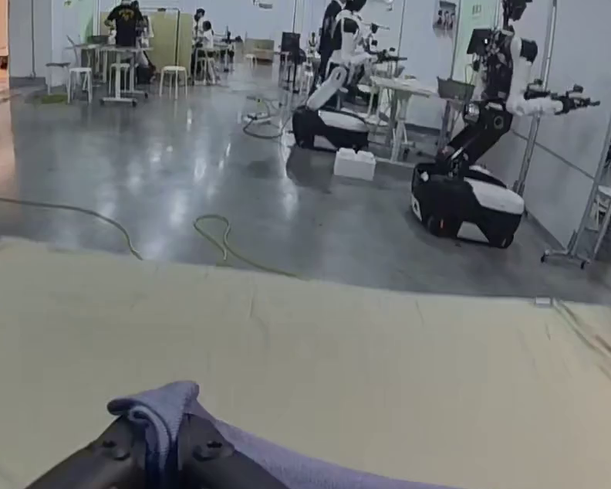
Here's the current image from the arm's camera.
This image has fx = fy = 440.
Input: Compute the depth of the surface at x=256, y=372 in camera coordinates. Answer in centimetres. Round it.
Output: 64 centimetres
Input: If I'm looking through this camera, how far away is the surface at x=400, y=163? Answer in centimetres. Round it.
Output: 382 centimetres
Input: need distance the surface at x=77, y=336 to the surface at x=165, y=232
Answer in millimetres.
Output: 1455 millimetres
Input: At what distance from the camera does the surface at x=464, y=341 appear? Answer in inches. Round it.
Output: 33 inches
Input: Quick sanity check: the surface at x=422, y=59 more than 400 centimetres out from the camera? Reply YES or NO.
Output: YES
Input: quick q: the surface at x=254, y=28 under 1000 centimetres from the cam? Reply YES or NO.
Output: YES
